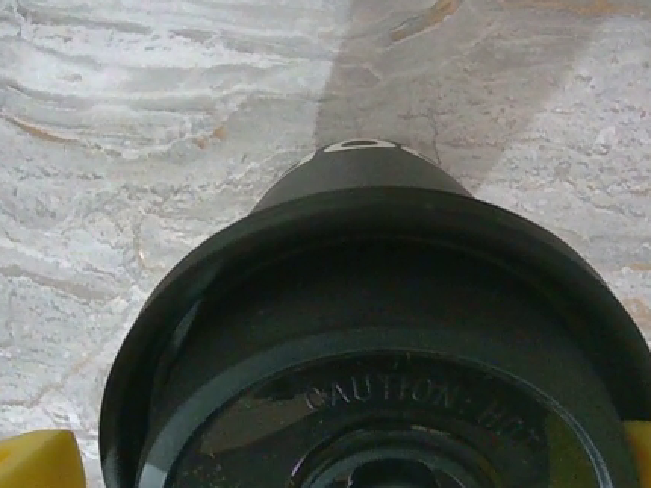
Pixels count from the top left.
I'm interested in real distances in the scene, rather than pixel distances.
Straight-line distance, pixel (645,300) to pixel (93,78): 20.8 centimetres.
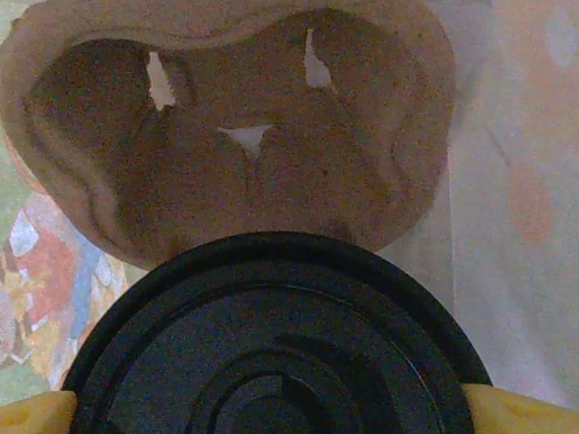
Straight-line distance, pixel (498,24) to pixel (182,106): 10.7 centimetres.
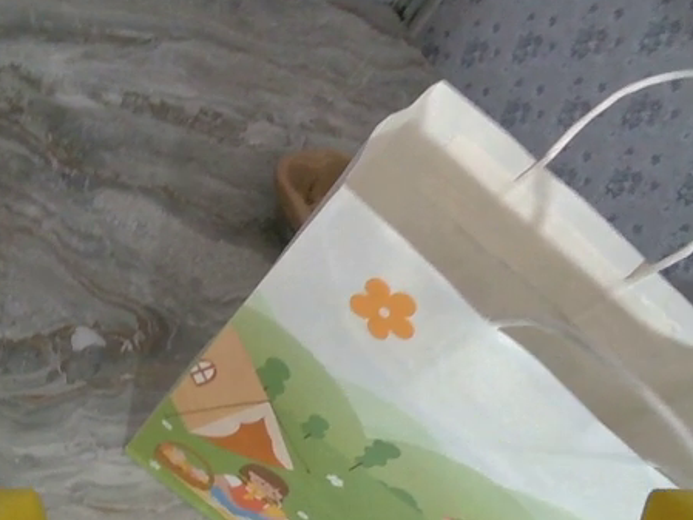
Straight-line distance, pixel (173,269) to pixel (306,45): 39.0 centimetres.
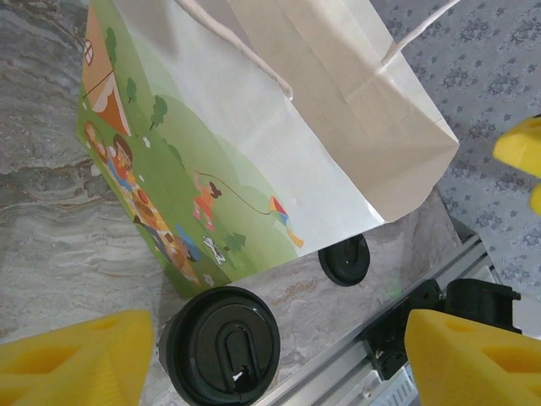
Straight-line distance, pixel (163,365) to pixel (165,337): 2.1 centimetres.
